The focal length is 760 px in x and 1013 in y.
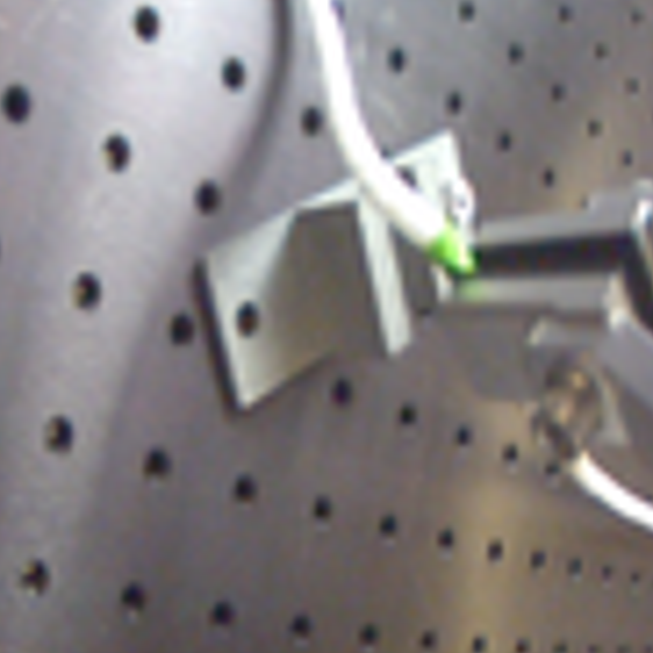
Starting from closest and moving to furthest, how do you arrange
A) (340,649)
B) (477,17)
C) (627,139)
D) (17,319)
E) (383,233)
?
(17,319) → (383,233) → (340,649) → (477,17) → (627,139)

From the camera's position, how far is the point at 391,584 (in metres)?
0.223

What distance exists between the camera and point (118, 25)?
16.6cm

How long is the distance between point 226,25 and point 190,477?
3.36 inches

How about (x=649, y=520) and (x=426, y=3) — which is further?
(x=649, y=520)

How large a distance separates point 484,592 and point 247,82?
15.0cm

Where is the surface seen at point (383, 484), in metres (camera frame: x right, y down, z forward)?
(0.017, 0.035, 0.219)

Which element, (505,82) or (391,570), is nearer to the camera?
(391,570)

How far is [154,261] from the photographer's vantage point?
17.5 centimetres

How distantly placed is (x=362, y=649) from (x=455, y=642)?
1.60 inches

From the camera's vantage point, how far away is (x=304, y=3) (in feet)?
0.623

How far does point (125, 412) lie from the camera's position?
6.76 inches

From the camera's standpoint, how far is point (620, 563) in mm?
301

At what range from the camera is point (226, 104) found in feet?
0.604

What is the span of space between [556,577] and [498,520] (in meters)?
0.043

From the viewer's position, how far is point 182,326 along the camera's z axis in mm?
189

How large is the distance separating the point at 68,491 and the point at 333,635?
0.086 m

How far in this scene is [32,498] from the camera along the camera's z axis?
15.8cm

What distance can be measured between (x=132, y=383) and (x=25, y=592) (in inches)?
1.75

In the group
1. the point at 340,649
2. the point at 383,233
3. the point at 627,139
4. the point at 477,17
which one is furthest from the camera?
the point at 627,139

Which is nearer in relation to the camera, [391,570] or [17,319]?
[17,319]

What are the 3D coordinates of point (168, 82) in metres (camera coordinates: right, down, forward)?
(-0.038, -0.044, 0.175)

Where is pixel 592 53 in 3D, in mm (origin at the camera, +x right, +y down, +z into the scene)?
(105, -80, 277)
